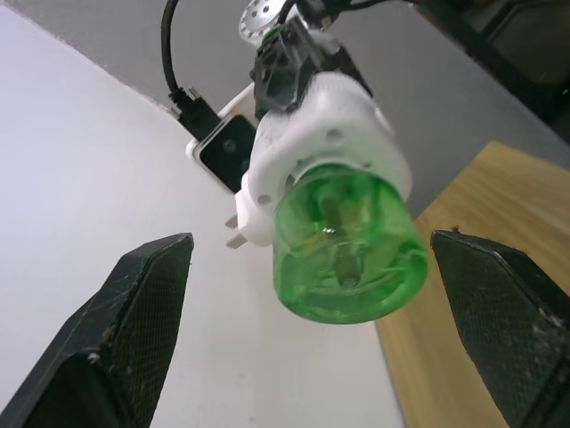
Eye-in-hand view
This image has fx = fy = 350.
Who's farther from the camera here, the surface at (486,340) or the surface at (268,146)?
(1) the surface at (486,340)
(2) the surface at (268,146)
(2) the surface at (268,146)
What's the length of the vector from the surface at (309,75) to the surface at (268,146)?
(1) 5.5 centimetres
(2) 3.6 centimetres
(2) 3.6 centimetres
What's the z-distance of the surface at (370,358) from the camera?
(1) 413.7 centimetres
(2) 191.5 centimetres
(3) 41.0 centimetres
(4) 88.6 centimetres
(3) 41.0 centimetres
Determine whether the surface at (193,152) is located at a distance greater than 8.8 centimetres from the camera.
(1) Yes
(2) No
(1) Yes
